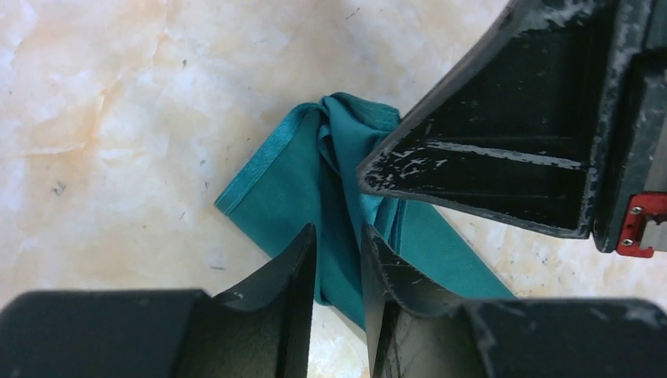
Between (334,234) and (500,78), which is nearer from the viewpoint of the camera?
(500,78)

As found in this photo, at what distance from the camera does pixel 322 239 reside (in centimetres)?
17.2

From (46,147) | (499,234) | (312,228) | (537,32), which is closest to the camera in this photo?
(537,32)

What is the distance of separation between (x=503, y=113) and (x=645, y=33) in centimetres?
3.7

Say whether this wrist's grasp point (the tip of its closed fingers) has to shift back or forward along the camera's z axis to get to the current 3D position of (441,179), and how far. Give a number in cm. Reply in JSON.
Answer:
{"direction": "back", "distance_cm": 2.5}

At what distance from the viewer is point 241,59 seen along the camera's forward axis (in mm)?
190

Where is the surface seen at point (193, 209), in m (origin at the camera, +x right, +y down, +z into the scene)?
(-0.077, 0.011, 0.177)

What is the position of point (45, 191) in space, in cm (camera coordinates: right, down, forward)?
(-14.0, 0.1, 16.0)

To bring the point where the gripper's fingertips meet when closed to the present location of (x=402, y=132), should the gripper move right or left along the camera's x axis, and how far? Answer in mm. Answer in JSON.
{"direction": "right", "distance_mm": 22}

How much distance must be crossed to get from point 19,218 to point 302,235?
13.8 centimetres

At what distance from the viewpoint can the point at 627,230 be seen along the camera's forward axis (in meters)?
0.088

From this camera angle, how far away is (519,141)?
4.15 inches

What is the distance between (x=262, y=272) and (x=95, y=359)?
64mm

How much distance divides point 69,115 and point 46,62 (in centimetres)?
2.8

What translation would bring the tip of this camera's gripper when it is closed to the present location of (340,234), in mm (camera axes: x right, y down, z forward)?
(1, 4, 24)

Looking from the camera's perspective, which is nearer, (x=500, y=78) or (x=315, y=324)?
(x=500, y=78)

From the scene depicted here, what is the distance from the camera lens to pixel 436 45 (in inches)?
8.89

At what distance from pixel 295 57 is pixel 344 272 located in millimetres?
126

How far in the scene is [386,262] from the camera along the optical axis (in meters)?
0.099

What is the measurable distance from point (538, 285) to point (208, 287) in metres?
0.213

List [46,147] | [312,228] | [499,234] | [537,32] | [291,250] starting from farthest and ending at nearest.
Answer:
[499,234]
[46,147]
[312,228]
[291,250]
[537,32]

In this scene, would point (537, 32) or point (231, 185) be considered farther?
point (231, 185)

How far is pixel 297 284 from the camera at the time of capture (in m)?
0.089

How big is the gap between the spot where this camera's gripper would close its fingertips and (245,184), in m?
0.055

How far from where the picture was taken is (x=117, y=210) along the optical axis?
168 millimetres

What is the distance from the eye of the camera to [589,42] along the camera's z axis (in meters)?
0.085

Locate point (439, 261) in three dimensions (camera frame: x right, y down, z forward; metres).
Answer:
(0.058, 0.042, 0.196)
